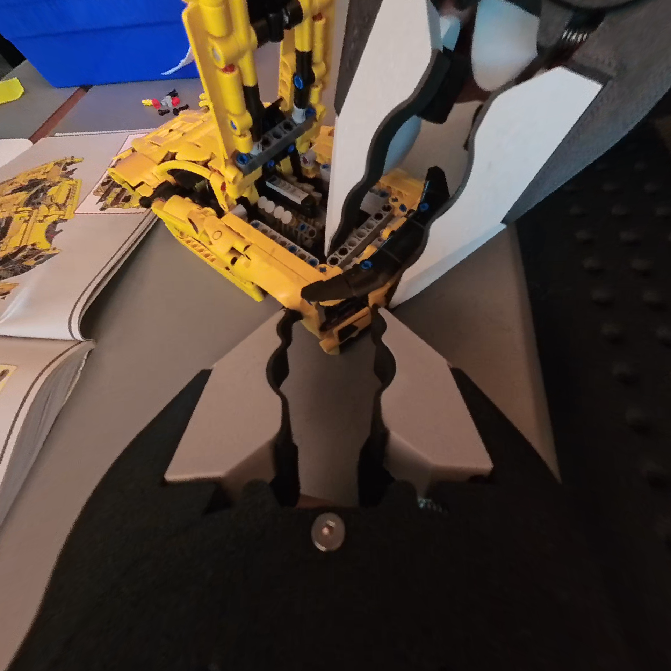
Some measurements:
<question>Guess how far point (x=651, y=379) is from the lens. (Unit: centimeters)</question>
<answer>about 13.1 centimeters</answer>
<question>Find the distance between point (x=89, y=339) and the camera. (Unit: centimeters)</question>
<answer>about 19.2 centimeters</answer>
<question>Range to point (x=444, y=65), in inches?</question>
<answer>about 3.9 inches</answer>
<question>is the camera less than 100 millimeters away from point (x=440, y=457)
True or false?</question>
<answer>true</answer>
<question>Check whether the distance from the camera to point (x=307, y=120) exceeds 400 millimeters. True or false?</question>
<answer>false</answer>
